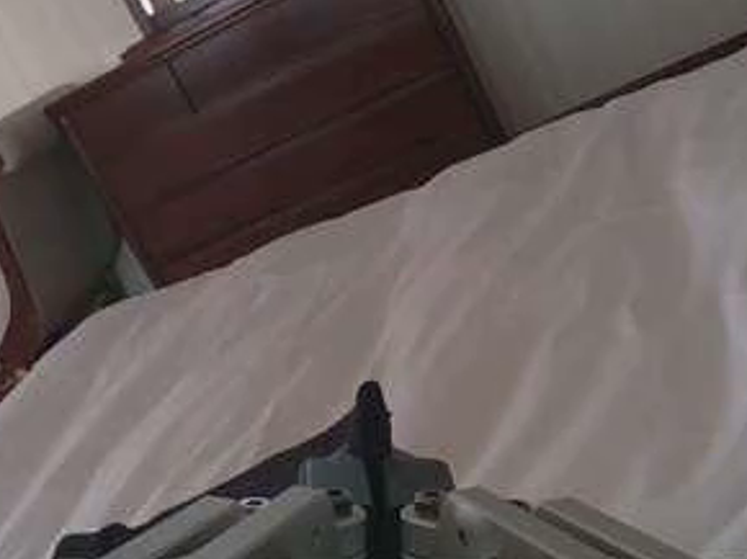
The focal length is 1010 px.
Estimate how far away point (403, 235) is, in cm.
115.5
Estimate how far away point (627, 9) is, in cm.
309.8
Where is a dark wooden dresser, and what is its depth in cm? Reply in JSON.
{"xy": [318, 94], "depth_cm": 280.8}
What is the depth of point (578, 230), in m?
0.92
